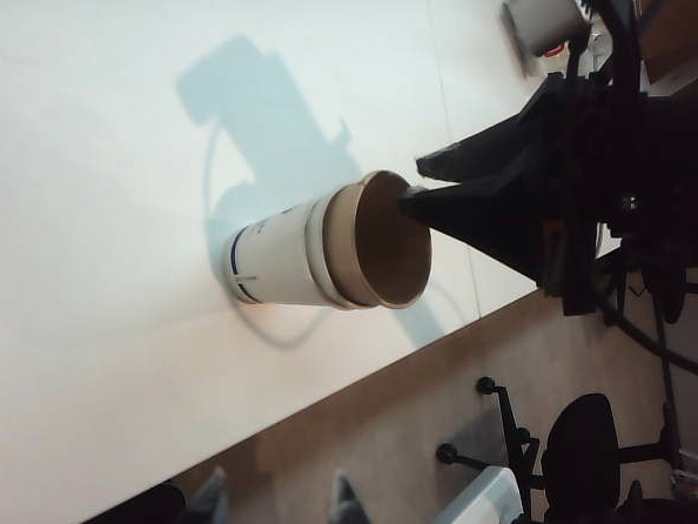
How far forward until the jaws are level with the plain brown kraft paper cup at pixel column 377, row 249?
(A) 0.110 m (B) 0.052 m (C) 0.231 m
(C)
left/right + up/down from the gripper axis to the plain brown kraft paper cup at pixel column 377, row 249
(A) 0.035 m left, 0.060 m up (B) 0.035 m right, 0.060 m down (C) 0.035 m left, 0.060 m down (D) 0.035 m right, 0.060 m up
(B)
